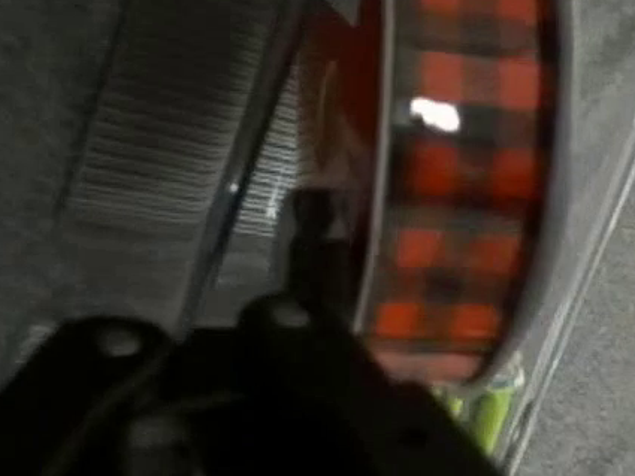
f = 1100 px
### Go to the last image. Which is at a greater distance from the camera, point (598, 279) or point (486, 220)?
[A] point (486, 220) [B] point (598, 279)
B

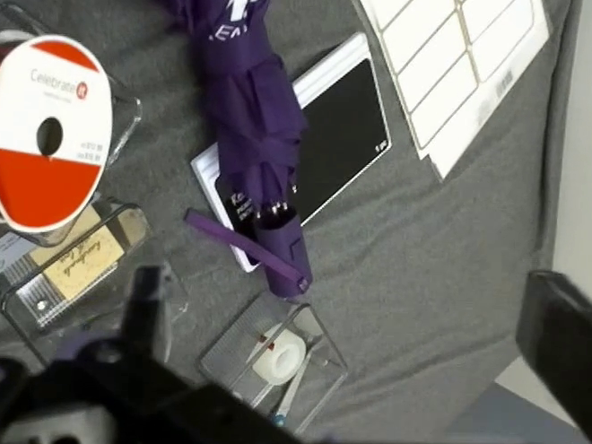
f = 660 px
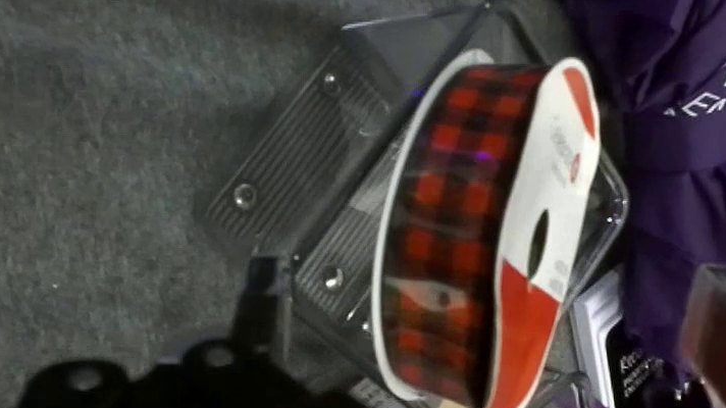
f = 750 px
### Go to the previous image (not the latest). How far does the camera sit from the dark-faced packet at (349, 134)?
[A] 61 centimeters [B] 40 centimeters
A

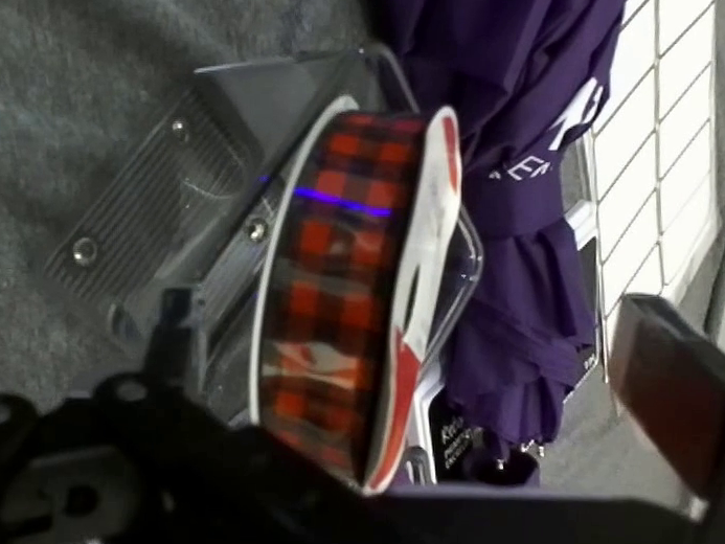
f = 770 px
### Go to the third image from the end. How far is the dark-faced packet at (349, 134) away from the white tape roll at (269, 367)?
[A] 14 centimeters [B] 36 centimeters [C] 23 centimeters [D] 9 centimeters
C

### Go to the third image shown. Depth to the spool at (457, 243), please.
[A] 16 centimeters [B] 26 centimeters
A

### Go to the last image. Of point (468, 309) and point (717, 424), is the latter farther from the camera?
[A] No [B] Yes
A

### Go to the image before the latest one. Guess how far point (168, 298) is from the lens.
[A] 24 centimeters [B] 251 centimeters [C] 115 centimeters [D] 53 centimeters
A

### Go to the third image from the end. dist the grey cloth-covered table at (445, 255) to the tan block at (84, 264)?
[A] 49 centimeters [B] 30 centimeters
A

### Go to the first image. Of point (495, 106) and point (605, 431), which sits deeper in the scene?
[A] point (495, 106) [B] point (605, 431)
B

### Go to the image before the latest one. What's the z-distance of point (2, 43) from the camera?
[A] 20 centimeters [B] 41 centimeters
A

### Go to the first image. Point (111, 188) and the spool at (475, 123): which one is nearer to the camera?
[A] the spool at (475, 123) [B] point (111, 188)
A

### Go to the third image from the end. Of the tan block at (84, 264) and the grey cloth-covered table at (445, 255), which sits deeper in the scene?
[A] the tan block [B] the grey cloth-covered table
B

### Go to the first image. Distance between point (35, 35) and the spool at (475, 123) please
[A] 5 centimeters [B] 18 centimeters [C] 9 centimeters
C

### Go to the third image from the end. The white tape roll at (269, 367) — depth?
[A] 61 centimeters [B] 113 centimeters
A

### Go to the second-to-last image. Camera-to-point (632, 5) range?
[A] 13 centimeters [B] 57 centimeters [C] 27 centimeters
C

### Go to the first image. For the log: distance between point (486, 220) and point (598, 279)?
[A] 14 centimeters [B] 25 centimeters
B

